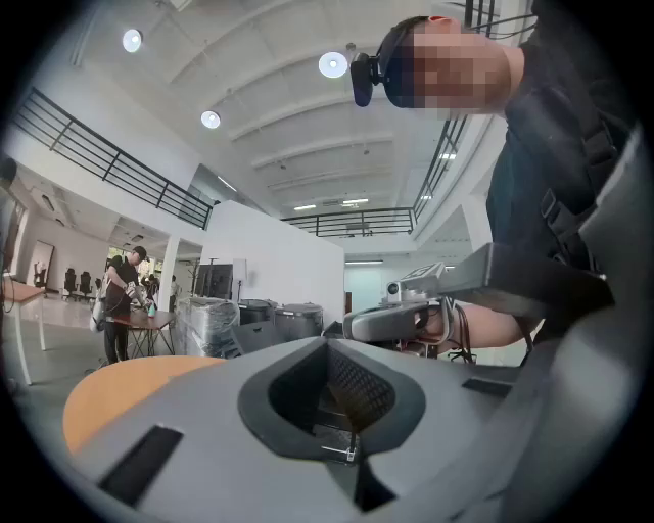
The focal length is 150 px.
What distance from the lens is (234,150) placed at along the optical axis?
16.726ft

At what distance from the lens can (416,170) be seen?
5301mm

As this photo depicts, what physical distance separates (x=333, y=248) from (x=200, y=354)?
2657 mm

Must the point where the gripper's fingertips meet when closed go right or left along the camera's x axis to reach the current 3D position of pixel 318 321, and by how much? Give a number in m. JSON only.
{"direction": "left", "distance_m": 0.141}

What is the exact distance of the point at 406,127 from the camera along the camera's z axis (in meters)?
3.683

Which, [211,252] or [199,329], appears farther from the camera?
[211,252]

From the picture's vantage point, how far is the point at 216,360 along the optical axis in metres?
0.847

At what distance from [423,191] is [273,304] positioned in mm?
4699

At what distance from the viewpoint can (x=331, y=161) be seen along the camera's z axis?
5.663 m

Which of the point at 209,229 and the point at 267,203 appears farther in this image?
the point at 267,203

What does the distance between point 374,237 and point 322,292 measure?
242.5 centimetres

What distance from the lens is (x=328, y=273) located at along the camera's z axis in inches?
116.60

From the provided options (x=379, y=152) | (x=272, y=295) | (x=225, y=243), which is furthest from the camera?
(x=379, y=152)

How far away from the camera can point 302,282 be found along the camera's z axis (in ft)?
9.909

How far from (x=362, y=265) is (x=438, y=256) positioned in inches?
120.64

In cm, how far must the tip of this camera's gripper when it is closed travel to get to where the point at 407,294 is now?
15.1

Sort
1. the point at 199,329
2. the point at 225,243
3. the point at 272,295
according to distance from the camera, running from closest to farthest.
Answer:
the point at 199,329 → the point at 272,295 → the point at 225,243

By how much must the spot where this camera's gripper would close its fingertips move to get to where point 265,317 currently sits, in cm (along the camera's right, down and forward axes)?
(-97.7, 86.4, 209.2)

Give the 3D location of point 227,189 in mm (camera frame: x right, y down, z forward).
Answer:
(-4909, -3362, 6391)

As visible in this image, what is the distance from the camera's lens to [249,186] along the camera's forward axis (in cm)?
618.6

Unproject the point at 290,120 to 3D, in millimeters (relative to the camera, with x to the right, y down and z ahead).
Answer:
(-1251, -4667, 4086)

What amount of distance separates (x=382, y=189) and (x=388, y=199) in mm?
752

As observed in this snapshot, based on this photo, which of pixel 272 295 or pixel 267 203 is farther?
pixel 267 203

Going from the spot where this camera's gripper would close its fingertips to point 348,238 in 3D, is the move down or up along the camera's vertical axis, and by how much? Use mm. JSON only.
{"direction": "up", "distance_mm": 638}

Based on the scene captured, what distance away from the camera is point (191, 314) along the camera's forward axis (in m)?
1.298

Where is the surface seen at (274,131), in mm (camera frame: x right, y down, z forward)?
(-1927, -4587, 4464)

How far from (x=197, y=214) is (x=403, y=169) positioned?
756.5 centimetres
